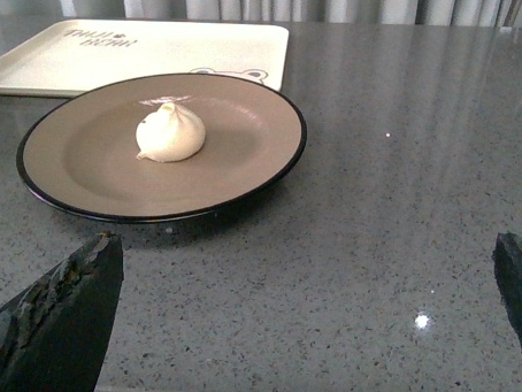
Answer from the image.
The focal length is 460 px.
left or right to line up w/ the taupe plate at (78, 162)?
left
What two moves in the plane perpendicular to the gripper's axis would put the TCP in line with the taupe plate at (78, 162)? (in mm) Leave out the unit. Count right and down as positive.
-153, 125
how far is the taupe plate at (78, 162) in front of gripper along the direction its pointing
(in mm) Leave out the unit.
228
